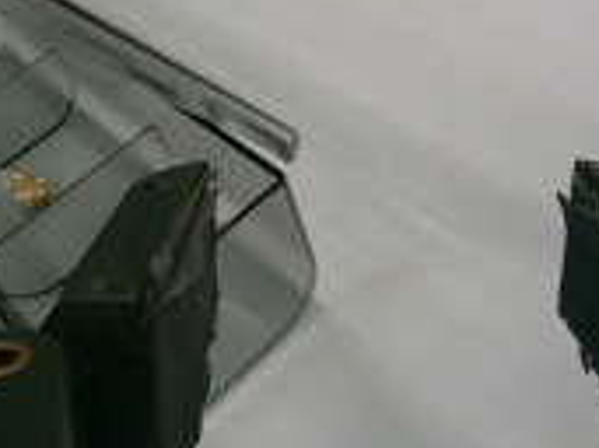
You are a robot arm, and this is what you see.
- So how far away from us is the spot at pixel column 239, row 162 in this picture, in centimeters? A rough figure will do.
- 17 cm
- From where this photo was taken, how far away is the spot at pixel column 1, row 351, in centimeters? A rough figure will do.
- 7 cm
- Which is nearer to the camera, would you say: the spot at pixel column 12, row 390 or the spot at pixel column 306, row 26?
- the spot at pixel column 12, row 390
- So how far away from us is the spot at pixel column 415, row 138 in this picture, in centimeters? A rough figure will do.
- 22 cm
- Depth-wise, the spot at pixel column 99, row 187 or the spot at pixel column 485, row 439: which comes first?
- the spot at pixel column 485, row 439
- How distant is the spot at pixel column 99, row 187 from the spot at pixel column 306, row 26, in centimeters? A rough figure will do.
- 9 cm
